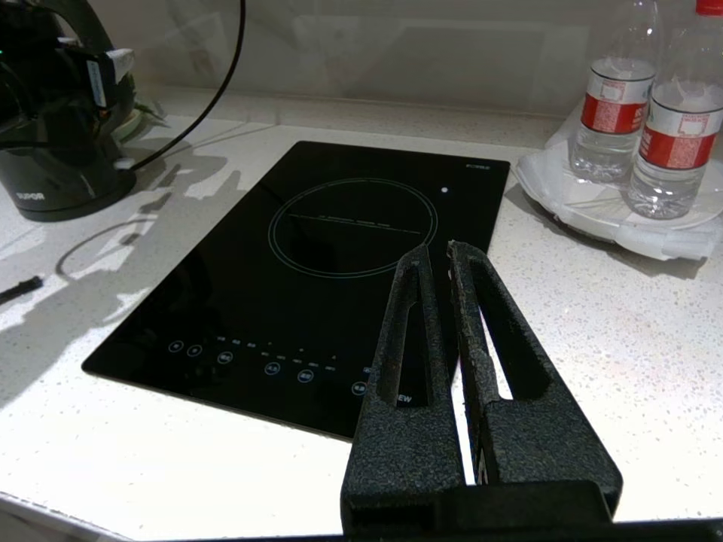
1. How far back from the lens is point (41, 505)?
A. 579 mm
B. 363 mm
B
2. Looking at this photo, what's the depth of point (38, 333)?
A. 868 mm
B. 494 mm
B
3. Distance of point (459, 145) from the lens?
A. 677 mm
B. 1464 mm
A
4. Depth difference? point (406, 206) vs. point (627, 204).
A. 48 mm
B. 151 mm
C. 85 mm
C
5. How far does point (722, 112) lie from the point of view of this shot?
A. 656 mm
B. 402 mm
B
